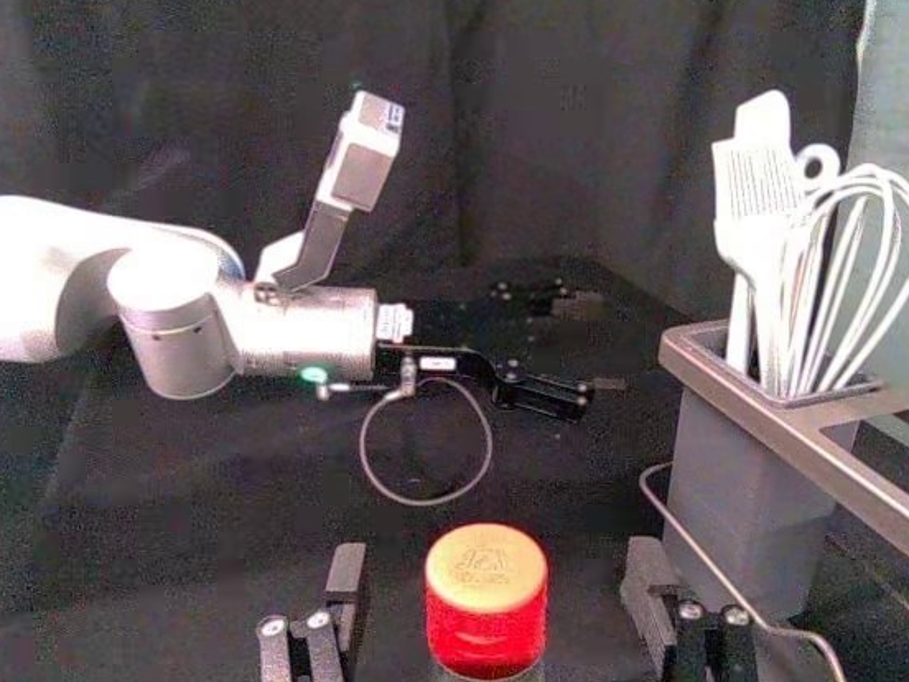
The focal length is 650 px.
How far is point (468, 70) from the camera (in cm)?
76.9
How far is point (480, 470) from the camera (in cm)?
46.5
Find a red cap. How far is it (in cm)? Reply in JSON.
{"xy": [488, 597], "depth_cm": 14.4}
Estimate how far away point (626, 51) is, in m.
0.79
